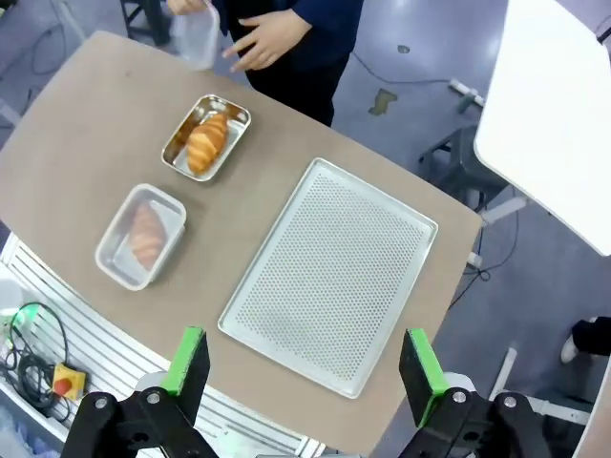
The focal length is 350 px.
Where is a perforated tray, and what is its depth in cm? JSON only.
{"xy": [317, 302], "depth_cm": 66.6}
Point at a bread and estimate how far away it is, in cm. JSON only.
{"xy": [206, 140], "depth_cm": 67.0}
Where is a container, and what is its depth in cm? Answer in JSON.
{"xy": [115, 258], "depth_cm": 63.9}
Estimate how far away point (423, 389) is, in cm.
10.6
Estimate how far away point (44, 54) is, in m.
1.716
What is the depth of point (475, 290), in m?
1.623
